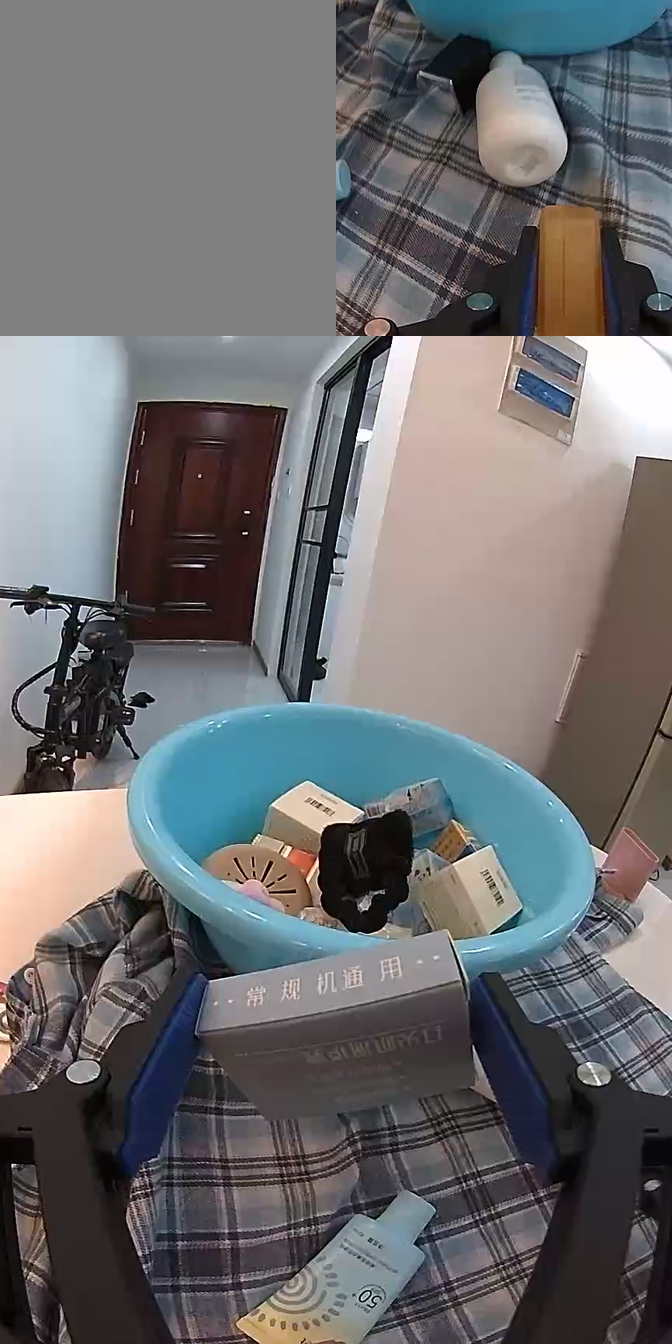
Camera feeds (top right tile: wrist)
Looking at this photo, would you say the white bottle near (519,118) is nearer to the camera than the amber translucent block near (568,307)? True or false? false
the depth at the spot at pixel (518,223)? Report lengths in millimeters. Depth: 157 millimeters.
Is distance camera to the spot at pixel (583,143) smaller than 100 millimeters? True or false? false
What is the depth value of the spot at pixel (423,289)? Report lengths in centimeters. The spot at pixel (423,289) sits about 14.5 centimeters away.
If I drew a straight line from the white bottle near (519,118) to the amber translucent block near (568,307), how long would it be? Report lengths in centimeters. Somewhere around 7.8 centimeters.
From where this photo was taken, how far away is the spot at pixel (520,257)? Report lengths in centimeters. Close to 9.9 centimeters.
